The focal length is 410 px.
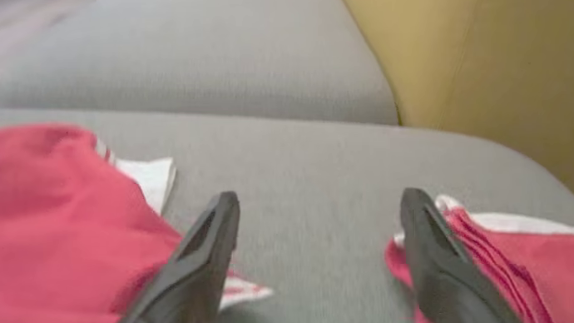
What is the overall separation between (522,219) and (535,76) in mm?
319

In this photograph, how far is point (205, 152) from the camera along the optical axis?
1.108ft

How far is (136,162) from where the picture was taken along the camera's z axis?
1.034 ft

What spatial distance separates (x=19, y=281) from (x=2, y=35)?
6.024 ft

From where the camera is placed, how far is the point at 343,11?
2.903 feet

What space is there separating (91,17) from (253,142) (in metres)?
0.497

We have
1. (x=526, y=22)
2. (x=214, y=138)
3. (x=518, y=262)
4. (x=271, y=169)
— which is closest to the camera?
(x=518, y=262)

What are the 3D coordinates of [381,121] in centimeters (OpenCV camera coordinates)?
(13.4, -5.7, 57.5)

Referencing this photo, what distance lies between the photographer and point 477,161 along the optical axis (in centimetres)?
37.2

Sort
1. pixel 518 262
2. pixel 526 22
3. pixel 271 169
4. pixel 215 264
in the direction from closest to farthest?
pixel 215 264 < pixel 518 262 < pixel 271 169 < pixel 526 22

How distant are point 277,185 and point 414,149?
151 millimetres

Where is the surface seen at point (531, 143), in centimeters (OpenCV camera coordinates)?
(33.0, -2.4, 53.2)

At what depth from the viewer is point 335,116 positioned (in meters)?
0.553

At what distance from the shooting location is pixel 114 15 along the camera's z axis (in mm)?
695

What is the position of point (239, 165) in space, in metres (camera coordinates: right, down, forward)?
(-0.036, 0.003, 0.324)

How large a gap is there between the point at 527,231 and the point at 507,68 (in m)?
0.316

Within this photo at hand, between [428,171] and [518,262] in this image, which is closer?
[518,262]

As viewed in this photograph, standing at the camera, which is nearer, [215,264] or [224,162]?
[215,264]

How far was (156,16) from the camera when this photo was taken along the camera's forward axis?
2.248 ft

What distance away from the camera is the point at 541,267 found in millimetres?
204

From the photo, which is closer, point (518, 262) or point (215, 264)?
point (215, 264)

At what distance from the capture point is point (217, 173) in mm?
310

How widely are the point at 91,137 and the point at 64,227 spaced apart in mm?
96
